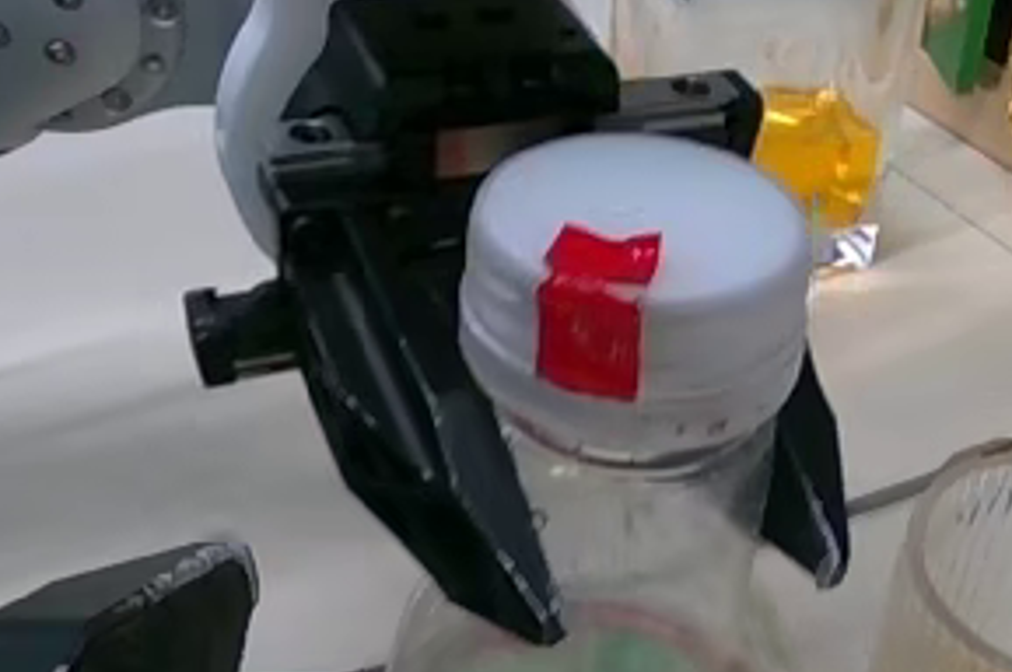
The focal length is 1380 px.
width of the ribbed white plastic cap in scene: 37mm
